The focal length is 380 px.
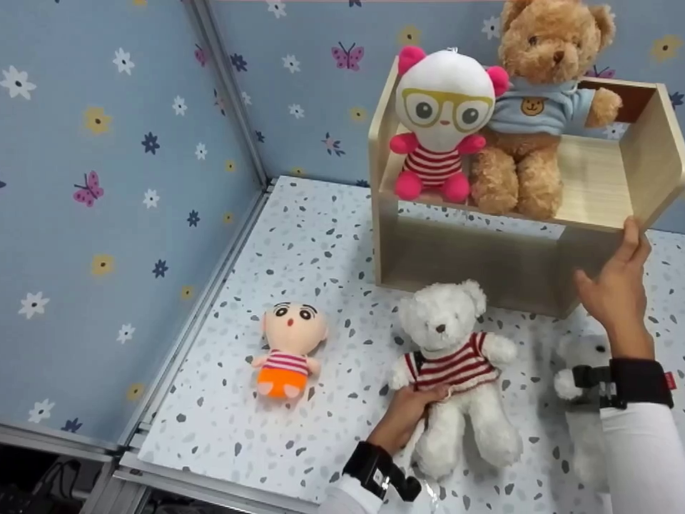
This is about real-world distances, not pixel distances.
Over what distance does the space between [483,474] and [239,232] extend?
0.766m

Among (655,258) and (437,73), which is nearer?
(437,73)

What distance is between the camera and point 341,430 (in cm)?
66.7

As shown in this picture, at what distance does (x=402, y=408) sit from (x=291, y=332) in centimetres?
23.6

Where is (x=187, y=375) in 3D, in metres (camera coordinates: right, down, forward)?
(-0.295, 0.228, 0.762)

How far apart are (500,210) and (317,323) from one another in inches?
15.48

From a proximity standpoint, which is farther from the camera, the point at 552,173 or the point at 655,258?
the point at 655,258

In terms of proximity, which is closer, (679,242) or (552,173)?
(552,173)

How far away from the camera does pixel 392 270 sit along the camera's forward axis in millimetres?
839

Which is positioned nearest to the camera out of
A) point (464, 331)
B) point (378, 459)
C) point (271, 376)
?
point (378, 459)

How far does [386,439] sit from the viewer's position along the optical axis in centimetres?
56.8

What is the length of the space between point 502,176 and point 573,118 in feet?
0.457

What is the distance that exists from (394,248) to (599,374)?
1.634 ft

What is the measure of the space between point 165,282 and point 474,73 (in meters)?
0.685

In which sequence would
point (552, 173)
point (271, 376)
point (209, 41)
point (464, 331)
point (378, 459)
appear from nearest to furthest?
point (552, 173), point (378, 459), point (464, 331), point (271, 376), point (209, 41)

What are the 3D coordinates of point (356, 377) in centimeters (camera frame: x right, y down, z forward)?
(2.7, 23.0, 71.9)

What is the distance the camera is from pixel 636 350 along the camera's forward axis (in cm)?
42.5

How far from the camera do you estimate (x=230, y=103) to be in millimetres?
882

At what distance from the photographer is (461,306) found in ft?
2.011

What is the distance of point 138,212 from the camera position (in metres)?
0.712

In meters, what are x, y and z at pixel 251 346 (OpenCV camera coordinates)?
(-0.180, 0.179, 0.777)

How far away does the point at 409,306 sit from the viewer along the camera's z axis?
637 millimetres

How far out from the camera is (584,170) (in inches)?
22.24
